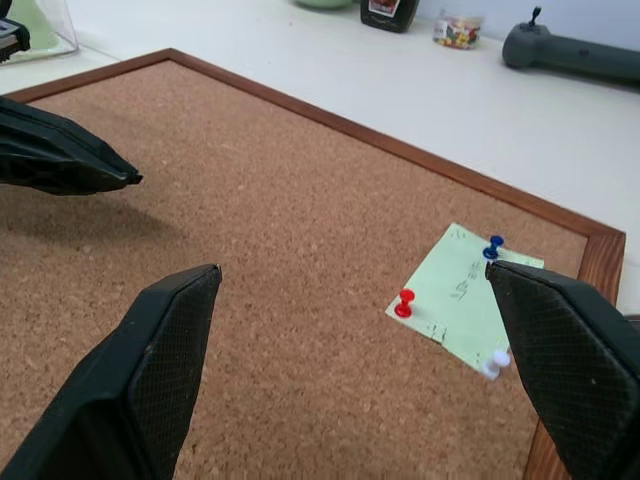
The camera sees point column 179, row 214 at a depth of 21.5 cm.
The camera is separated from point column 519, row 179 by 29.6 cm.
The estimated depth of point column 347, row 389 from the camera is 15.2 cm.
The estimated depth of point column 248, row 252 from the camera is 19.9 cm.
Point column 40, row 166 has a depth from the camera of 15.4 cm.
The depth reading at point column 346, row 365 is 15.9 cm.
